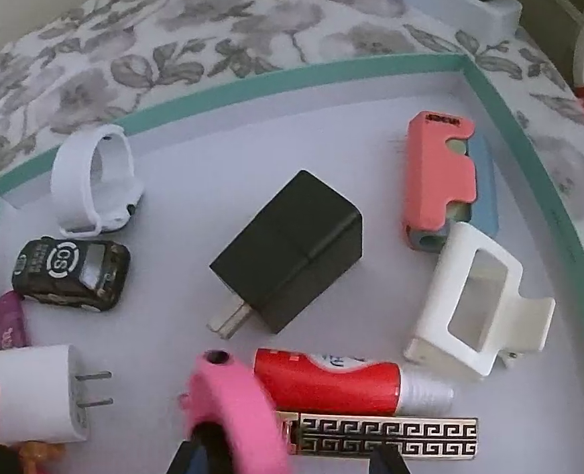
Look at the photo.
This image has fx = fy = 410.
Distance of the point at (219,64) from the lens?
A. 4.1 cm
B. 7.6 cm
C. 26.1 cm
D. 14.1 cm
C. 26.1 cm
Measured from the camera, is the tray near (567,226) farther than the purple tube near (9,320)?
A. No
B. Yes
A. No
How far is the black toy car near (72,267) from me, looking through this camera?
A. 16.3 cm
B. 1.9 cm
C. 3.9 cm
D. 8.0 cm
A. 16.3 cm
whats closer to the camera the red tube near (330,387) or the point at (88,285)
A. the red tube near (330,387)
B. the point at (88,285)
A. the red tube near (330,387)
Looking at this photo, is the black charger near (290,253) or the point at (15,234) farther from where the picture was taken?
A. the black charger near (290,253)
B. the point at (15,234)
B. the point at (15,234)
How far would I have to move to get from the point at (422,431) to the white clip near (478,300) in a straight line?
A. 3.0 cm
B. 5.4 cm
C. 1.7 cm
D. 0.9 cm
B. 5.4 cm
